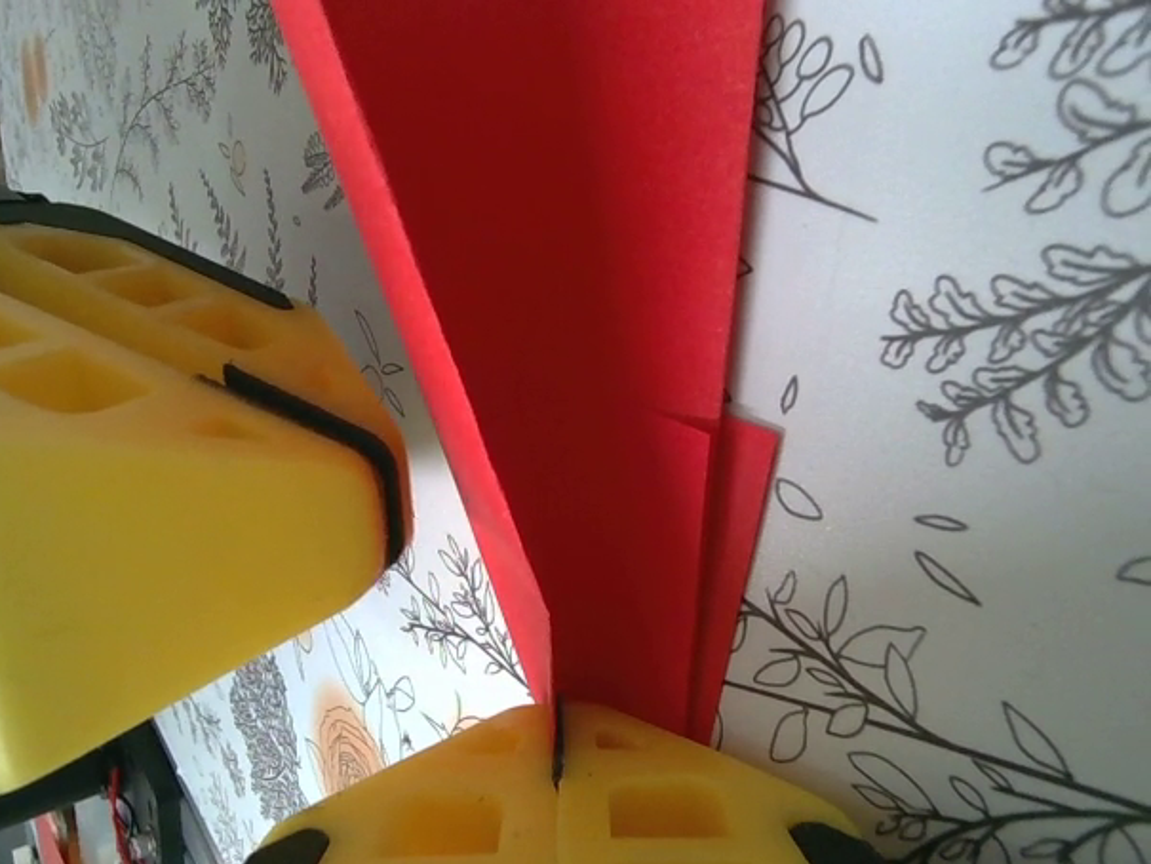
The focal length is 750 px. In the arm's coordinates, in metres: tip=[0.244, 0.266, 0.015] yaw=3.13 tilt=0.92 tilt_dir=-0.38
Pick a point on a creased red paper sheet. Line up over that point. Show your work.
Creased red paper sheet: at (539, 153)
Spot straight below the gripper: (588, 725)
Error right in the picture ≈ 0.005 m (measured in the arm's xy plane; from this camera angle, the point appears left of the landing spot)
Error up in the picture ≈ 0.069 m
Picture right, in the arm's axes = (cos(yaw), sin(yaw)) = (cos(3.13), sin(3.13)) = (-1.000, 0.012)
Picture up, in the arm's axes = (-sin(yaw), cos(yaw)) = (-0.012, -1.000)
Move = error right × picture right + error up × picture up = 0.005 × (-1.000, 0.012) + 0.069 × (-0.012, -1.000) = (-0.006, -0.069) m
New position = tip + move = (0.244, 0.266) + (-0.006, -0.069) = (0.238, 0.197) m
Length of the move = √((-0.006)² + (-0.069)²) = 0.069 m
Lined up already (within 0.02 m)? 0.069 ≥ 0.02, so no
